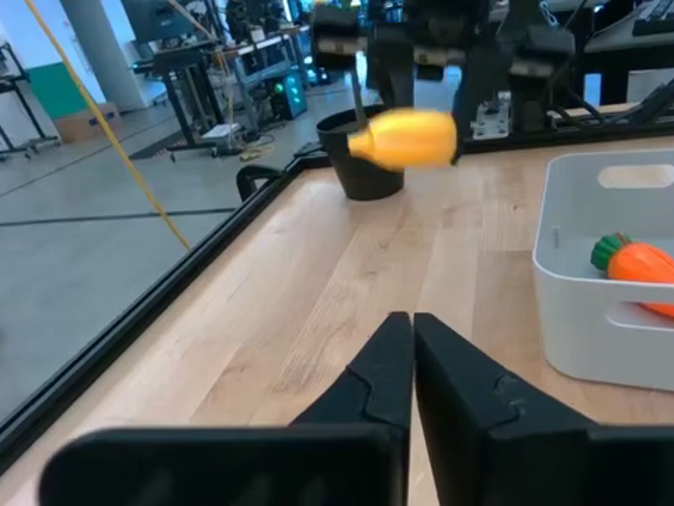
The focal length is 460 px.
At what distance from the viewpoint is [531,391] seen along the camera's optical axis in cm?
6.5

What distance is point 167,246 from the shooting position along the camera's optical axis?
2.72m

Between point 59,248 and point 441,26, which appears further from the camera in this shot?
point 59,248

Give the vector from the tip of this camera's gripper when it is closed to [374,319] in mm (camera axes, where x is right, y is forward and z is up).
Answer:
(12, 265, -35)

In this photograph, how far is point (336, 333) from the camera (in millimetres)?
370

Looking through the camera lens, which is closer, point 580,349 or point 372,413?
point 372,413

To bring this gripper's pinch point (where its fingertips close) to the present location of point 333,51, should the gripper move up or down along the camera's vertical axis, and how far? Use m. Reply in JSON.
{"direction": "up", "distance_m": 0.165}

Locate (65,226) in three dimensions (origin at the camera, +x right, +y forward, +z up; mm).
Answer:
(-1961, 3442, 187)

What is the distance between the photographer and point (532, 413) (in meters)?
0.06

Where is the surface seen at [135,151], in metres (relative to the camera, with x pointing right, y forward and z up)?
(-2.048, 4.813, 1.040)

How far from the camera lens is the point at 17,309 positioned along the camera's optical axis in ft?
8.04

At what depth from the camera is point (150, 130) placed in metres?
5.25

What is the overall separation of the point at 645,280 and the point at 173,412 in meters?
0.34

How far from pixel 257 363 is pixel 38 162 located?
616.1 cm

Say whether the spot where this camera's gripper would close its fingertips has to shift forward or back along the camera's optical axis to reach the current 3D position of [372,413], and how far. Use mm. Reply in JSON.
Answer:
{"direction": "back", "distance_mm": 48}

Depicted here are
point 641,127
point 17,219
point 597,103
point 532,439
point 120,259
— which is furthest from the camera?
point 17,219

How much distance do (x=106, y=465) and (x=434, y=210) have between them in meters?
0.51

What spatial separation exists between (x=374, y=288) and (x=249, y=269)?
0.16 meters

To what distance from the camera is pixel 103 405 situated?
36.1 cm

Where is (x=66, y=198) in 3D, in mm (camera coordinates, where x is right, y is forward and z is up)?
(-2305, 4067, 462)

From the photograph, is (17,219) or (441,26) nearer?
(441,26)

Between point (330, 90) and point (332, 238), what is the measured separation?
4963mm

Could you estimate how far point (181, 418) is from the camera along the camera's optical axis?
32.7cm

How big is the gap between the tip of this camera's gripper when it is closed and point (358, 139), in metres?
0.17

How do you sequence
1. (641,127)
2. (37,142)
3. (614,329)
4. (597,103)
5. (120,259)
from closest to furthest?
(614,329) → (641,127) → (597,103) → (120,259) → (37,142)

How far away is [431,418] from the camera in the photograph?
0.272ft

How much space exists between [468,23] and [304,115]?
4532mm
